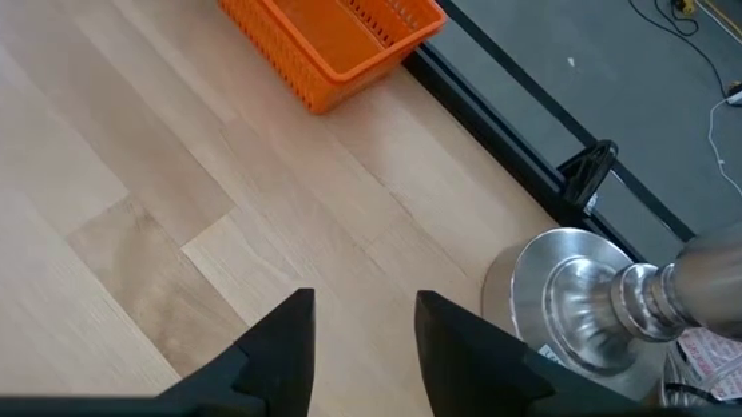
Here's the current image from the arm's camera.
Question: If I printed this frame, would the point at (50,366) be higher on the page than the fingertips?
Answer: no

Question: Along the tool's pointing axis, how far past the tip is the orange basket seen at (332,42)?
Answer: about 30 centimetres

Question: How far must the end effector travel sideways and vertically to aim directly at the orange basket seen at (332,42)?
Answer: left: 0 centimetres; up: 8 centimetres

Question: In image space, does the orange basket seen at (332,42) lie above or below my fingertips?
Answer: above

